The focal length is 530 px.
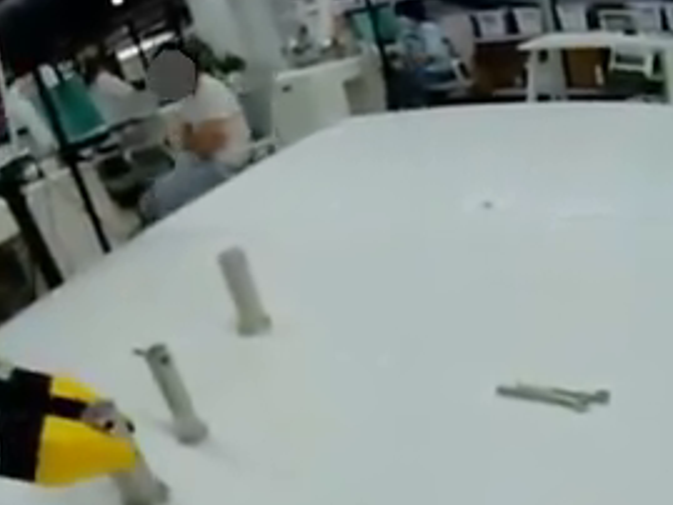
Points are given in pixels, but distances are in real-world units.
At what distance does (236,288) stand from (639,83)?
4605 millimetres

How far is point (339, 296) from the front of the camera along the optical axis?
413 mm

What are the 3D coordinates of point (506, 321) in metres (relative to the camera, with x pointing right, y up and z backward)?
(0.112, -0.040, -0.332)

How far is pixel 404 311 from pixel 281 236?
23.3 cm

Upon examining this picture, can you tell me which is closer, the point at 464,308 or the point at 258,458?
the point at 258,458

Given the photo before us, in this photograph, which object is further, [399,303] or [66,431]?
[399,303]

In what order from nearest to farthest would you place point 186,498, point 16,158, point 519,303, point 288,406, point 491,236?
point 186,498
point 288,406
point 519,303
point 491,236
point 16,158

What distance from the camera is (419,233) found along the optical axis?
49.6 centimetres

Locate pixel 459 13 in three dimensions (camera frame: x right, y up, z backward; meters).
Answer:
(1.315, 2.409, -4.878)

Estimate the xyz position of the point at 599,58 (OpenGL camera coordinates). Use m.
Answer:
(2.362, 1.762, -4.053)

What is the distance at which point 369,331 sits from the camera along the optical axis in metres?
0.355

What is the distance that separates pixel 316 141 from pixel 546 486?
36.05 inches

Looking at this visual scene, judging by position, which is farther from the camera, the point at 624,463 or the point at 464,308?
the point at 464,308

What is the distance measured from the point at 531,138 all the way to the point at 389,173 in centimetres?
23.5

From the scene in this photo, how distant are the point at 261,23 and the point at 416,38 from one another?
237.3cm

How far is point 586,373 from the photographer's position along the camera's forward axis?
268 mm

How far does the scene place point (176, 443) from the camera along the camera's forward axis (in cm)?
28.4

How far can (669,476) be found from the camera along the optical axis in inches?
7.49

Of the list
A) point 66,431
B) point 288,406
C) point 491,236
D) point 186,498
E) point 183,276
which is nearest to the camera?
point 66,431

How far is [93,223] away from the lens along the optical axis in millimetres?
1912

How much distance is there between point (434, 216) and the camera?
20.77 inches

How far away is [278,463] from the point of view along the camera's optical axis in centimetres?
25.5

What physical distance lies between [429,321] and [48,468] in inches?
9.87
